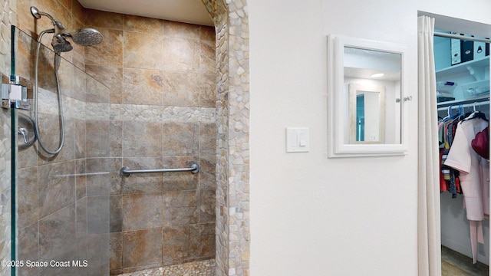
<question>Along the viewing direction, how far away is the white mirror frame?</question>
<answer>148 cm</answer>
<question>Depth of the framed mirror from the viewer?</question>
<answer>153 cm</answer>
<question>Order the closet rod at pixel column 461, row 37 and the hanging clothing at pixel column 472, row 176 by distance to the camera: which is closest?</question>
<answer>The closet rod</answer>
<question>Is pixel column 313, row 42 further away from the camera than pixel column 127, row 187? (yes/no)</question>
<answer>No</answer>
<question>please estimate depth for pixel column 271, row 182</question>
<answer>142 cm</answer>
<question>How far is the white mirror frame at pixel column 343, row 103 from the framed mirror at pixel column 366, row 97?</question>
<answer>15 cm</answer>
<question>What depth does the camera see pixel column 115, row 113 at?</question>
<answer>230 cm</answer>
